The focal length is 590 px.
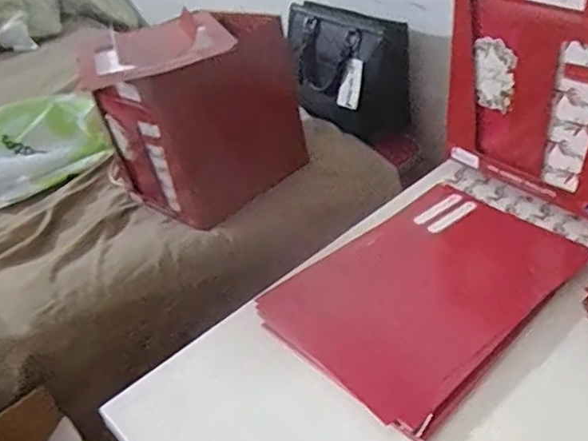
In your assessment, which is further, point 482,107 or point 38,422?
point 38,422

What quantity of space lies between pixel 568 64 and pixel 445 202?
0.182 m

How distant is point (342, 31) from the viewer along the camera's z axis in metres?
1.051

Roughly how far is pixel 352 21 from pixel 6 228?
0.669 meters

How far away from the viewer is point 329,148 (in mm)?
1015

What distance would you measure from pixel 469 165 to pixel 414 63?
1.464 feet

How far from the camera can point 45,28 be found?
167.0cm

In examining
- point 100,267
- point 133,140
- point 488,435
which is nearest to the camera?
point 488,435

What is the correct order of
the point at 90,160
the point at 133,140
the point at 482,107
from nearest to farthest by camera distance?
the point at 482,107, the point at 133,140, the point at 90,160

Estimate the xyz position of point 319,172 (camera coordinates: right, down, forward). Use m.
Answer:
(0.041, -0.079, 0.967)

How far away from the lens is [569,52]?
0.501m

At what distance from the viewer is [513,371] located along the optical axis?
464 mm

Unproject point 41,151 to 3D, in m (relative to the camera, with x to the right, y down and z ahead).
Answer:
(-0.438, -0.120, 1.038)

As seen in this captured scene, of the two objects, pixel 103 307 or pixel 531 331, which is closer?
pixel 531 331

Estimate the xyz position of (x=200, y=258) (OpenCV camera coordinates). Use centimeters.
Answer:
(-12.7, 5.2, 81.6)

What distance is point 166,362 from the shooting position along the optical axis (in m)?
0.511

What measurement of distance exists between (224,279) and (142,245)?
12.1cm

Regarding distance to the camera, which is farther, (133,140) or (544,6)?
(133,140)

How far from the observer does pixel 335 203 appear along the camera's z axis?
3.063 ft

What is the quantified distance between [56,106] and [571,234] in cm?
91.3

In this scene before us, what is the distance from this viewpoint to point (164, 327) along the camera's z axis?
787 millimetres

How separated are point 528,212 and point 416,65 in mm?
515

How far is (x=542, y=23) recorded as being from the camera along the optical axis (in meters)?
0.518
